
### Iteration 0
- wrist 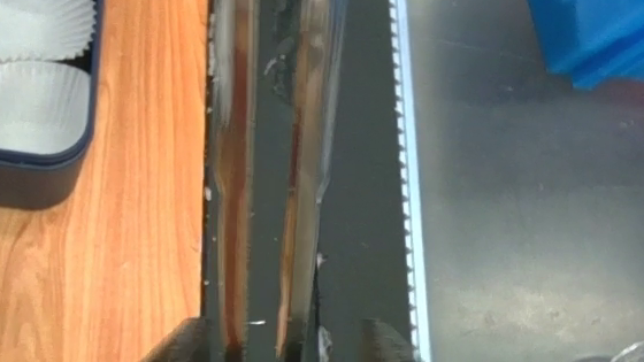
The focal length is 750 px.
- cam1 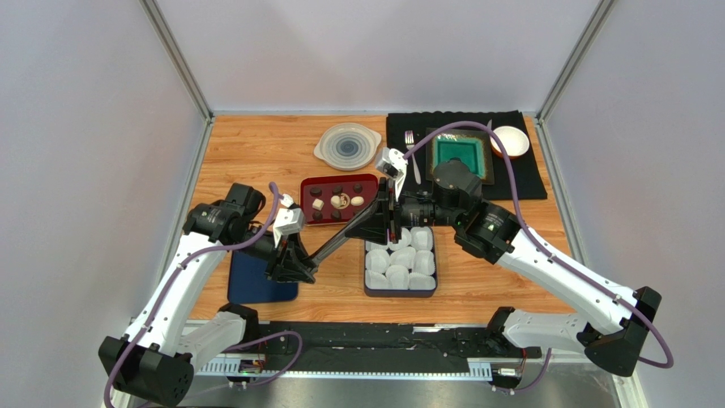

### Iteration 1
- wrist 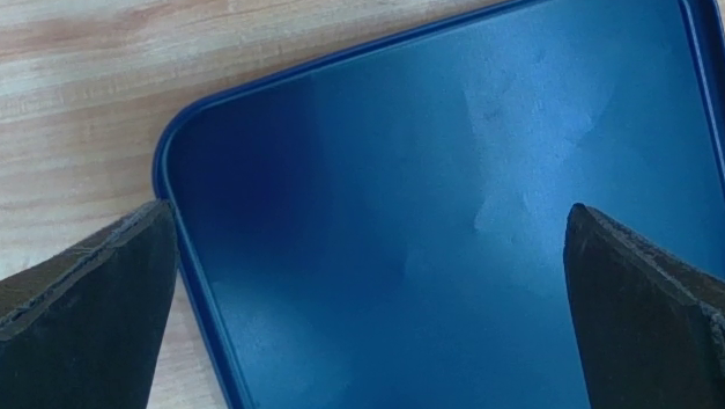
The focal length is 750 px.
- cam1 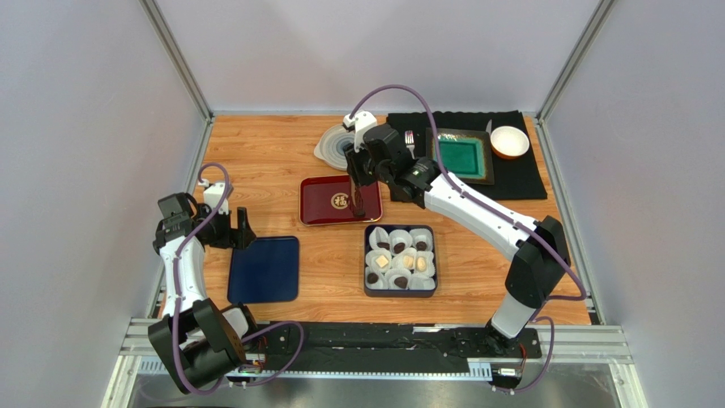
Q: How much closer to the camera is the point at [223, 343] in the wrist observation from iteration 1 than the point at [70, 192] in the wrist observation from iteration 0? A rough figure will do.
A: 5 in
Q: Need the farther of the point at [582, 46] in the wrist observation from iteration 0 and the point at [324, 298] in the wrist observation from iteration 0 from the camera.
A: the point at [582, 46] in the wrist observation from iteration 0
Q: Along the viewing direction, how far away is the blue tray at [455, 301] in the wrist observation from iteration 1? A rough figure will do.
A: 10 in
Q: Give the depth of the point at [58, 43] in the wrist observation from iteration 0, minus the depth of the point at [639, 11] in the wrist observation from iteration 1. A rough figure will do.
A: 5 in
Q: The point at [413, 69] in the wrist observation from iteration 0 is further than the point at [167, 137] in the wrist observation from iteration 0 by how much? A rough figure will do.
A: 3 in
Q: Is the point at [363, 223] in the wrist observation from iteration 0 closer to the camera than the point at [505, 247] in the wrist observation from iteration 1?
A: no
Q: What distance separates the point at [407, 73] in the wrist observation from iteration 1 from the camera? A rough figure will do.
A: 9 in
